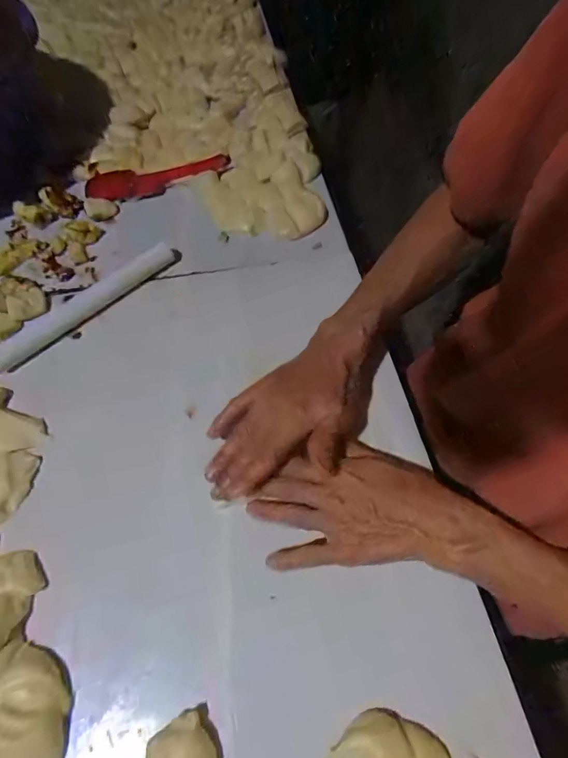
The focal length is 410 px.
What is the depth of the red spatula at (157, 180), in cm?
57.9
